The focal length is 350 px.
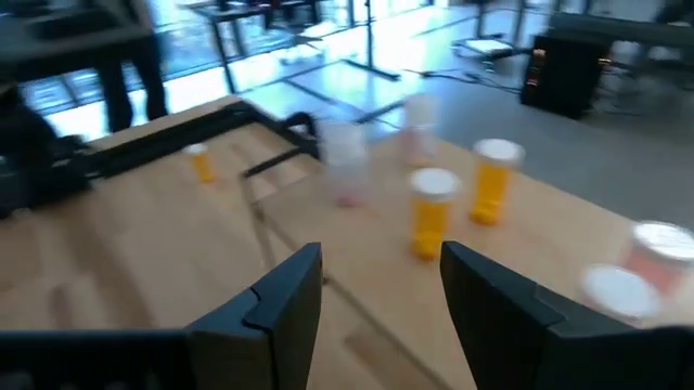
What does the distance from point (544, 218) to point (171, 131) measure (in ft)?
2.243

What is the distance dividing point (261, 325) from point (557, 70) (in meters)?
2.819

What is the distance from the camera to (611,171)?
1.911m

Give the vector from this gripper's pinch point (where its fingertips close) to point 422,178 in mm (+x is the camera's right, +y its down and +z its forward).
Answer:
(30, -29, 102)

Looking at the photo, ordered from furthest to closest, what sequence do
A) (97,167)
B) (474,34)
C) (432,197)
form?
1. (474,34)
2. (97,167)
3. (432,197)

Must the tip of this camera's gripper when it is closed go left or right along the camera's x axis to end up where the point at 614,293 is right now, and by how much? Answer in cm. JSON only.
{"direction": "right", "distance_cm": 9.5}

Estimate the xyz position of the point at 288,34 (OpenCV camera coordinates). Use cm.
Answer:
(-67.4, -166.3, 360.0)

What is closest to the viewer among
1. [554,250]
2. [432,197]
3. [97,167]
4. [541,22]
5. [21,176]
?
[432,197]

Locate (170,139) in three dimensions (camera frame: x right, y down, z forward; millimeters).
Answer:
(-354, -109, 672)

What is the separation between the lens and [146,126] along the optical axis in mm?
724

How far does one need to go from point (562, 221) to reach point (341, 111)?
2517 millimetres

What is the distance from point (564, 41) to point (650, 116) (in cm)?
79.5

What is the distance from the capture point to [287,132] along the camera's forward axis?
0.672 m

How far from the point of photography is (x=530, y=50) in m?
2.409

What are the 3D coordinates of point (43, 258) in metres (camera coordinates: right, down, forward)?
(-0.411, 0.083, 0.460)

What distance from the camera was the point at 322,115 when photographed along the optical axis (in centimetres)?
263.7

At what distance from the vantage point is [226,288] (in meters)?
0.406

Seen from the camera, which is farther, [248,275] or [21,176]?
[21,176]

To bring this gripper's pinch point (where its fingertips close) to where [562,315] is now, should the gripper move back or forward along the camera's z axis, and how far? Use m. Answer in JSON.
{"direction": "back", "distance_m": 0.047}

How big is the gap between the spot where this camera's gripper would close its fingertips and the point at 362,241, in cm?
14.9

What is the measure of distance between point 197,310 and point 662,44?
2.900m

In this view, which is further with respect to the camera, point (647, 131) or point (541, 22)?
point (541, 22)

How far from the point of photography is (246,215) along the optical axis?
1.666 ft

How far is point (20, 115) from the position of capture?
51.0 cm

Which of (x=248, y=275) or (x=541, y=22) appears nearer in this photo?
(x=248, y=275)

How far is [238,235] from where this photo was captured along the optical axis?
474 millimetres

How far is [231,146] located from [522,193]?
54.0cm
